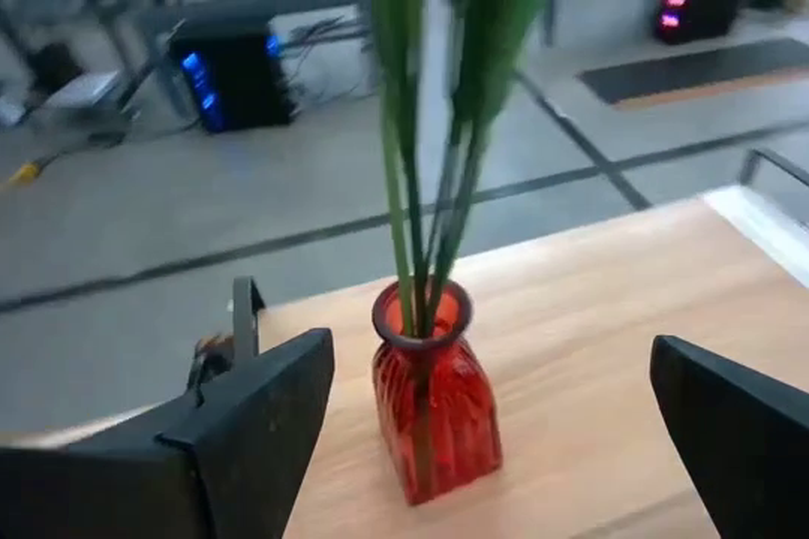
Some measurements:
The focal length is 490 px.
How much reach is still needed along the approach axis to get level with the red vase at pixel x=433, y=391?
72 mm.
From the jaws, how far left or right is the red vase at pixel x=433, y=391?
19 mm left.
